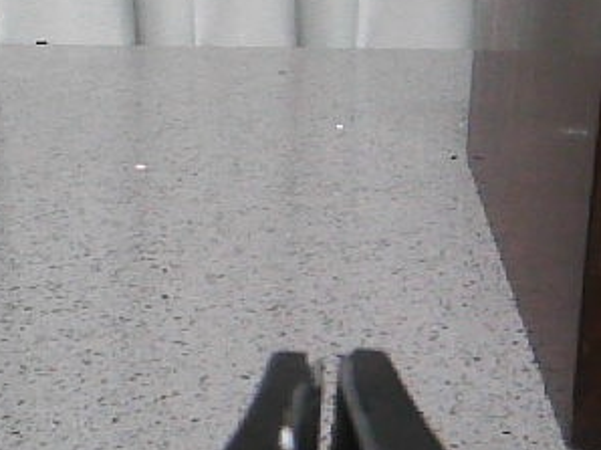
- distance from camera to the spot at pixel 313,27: 75 cm
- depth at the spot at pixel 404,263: 40 cm
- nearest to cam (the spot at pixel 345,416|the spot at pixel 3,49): The spot at pixel 345,416
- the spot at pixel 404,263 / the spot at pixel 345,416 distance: 31 cm
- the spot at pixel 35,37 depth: 74 cm
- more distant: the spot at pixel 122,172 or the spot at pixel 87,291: The spot at pixel 122,172
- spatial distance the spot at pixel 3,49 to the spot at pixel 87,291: 41 cm
